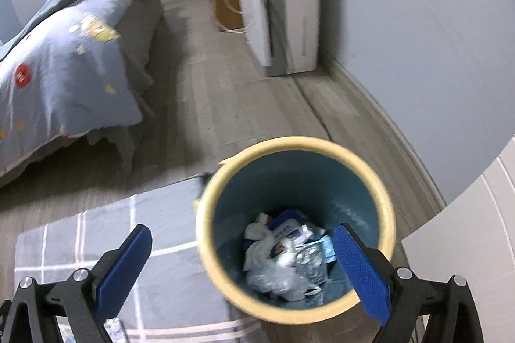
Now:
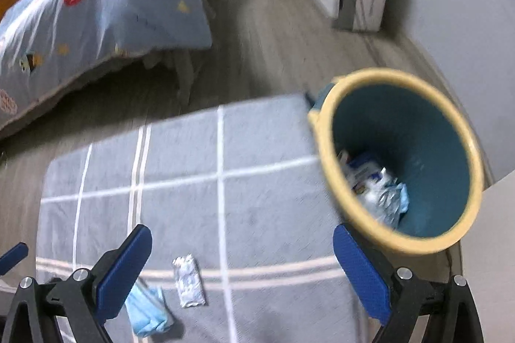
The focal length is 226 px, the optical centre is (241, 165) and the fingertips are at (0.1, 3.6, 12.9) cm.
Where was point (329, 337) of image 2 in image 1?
out of view
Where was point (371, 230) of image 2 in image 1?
[241, 306]
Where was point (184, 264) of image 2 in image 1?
[113, 324]
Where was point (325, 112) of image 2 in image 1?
[204, 200]
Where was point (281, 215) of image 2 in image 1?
[177, 288]
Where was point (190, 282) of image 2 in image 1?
[119, 338]
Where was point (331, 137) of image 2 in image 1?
[209, 225]
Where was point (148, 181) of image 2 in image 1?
[86, 259]
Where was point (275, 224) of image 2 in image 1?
[174, 296]
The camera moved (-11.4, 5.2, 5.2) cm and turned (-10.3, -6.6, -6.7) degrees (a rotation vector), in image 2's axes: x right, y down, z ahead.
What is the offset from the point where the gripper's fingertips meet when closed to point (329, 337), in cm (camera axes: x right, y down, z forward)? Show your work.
Match in image 1: out of view, so can't triangulate
Depth by eye ≈ 17.0 cm
Right of the camera ≈ 9.1 cm
Down from the camera ≈ 17.8 cm
From the fingertips = (right, down, depth) - fingertips = (9.1, 17.8, 17.0) - (0.1, 3.6, 12.9) = (9.0, 14.2, 4.1) cm
Between the fingers? no
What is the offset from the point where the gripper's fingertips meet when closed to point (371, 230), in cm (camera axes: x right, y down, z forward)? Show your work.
Match in image 1: (241, 306)
Lens distortion: too large to triangulate
Depth by eye ≈ 18.5 cm
Right of the camera ≈ 12.4 cm
Down from the camera ≈ 6.2 cm
From the fingertips = (right, down, depth) - fingertips = (12.4, 6.2, 18.5) - (0.1, 3.6, 12.9) = (12.3, 2.6, 5.6) cm
Between the fingers? no
